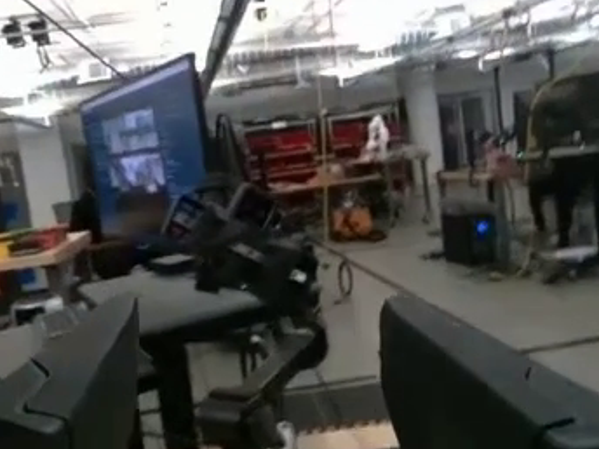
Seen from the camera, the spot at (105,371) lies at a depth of seven centimetres.
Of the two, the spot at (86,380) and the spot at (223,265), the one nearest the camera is the spot at (86,380).
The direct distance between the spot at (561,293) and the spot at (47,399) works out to four hundred seventy-two centimetres.
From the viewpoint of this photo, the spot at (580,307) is four hundred three centimetres away.
